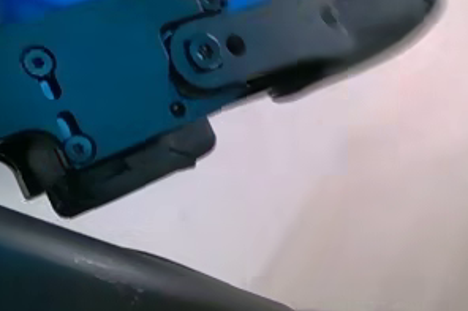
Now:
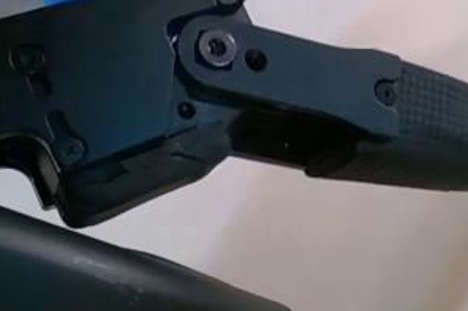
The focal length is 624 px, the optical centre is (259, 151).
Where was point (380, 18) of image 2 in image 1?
[372, 112]
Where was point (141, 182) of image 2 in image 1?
on the gripper
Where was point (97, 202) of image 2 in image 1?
on the gripper
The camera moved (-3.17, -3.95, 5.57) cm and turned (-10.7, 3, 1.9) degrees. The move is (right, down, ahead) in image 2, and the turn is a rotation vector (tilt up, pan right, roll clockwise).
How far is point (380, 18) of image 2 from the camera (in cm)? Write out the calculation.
Match in image 1: (372, 112)
Lens distortion: small
With the camera's turn undone = (372, 112) rotated by (10.7, -3, -1.9) degrees = (338, -10)
Disparity in x = 338 − 380 = -42 px
Pixels from centre = 338 − 259 = 79 px
Depth = (focal length × move right − pixels from centre × move ahead) ÷ disparity = (624 × (-3.17) − 79 × 5.57) ÷ (-42) = (-1978.08 − 440.03) ÷ (-42) = -2418.11 ÷ (-42) = 57.6 cm
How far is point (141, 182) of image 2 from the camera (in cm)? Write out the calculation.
Match in image 1: it moves with the camera, so can't triangulate
Depth ≈ 8.0 cm
